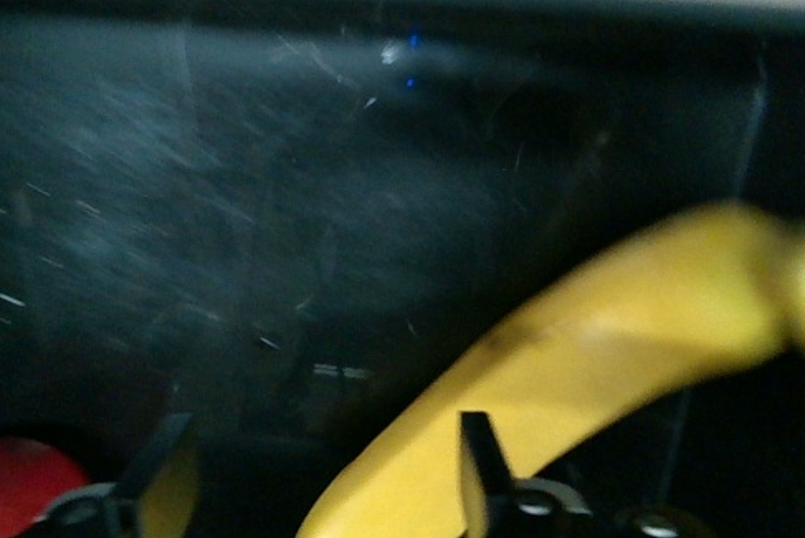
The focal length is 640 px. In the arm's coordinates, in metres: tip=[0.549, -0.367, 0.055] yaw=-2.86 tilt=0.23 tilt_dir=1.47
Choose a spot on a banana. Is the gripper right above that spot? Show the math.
Banana: at (706, 292)
Spot straight below the gripper: (353, 329)
Offset right in the picture ≈ 0.099 m
Offset up in the picture ≈ 0.033 m
Picture right, in the arm's axes = (cos(yaw), sin(yaw)) = (cos(-2.86), sin(-2.86)) = (-0.961, -0.278)
Picture up, in the arm's axes = (-sin(yaw), cos(yaw)) = (0.278, -0.961)
Move = offset right · picture right + offset up · picture up = 0.099 · (-0.961, -0.278) + 0.033 · (0.278, -0.961) = (-0.086, -0.059) m
New position = tip + move = (0.549, -0.367) + (-0.086, -0.059) = (0.463, -0.426) m
Distance to move = √((-0.086)² + (-0.059)²) = 0.104 m
Lined up (within 0.02 m)? 0.104 ≥ 0.02, so no
